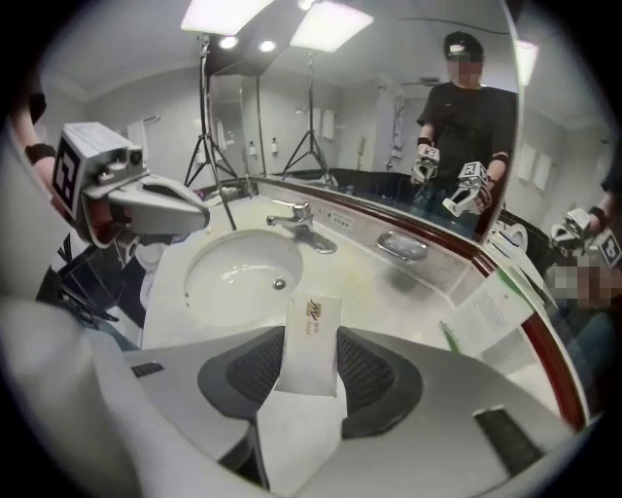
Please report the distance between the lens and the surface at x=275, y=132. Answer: approx. 4.2 ft
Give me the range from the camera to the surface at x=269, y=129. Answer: approx. 4.1 ft
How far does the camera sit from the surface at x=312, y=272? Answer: approx. 1.2 ft
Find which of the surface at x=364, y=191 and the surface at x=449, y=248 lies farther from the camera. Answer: the surface at x=364, y=191
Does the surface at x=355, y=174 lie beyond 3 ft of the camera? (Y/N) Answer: Y
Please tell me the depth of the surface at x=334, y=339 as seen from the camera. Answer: approx. 0.3 ft
